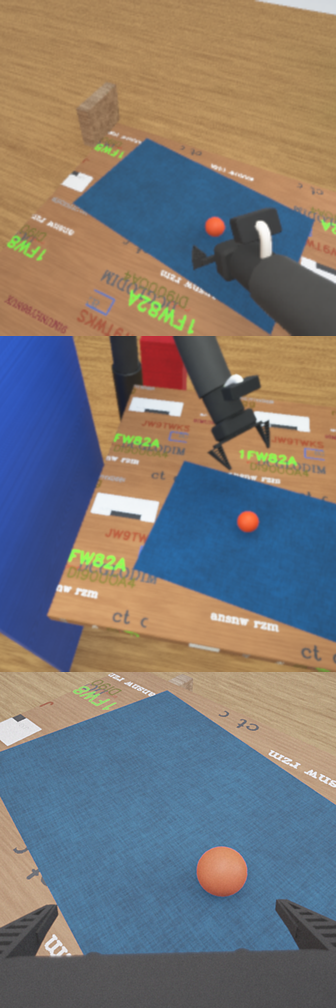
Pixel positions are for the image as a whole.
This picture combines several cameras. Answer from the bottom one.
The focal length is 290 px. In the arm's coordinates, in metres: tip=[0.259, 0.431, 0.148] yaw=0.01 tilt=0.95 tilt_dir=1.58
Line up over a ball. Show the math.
Ball: pixel (221, 871)
Spot straight below the gripper: (168, 969)
Error right in the image ≈ 0.044 m
Error up in the image ≈ 0.063 m
Image right, in the arm's axes = (cos(yaw), sin(yaw)) = (cos(0.01), sin(0.01)) = (1.000, 0.010)
Image up, in the arm's axes = (-sin(yaw), cos(yaw)) = (-0.010, 1.000)
Move = error right × image right + error up × image up = 0.044 × (1.000, 0.010) + 0.063 × (-0.010, 1.000) = (0.043, 0.063) m
New position = tip + move = (0.259, 0.431) + (0.043, 0.063) = (0.302, 0.494) m
Length of the move = √(0.043² + 0.063²) = 0.076 m
Lined up to begin with (within 0.02 m)? 0.076 ≥ 0.02, so no
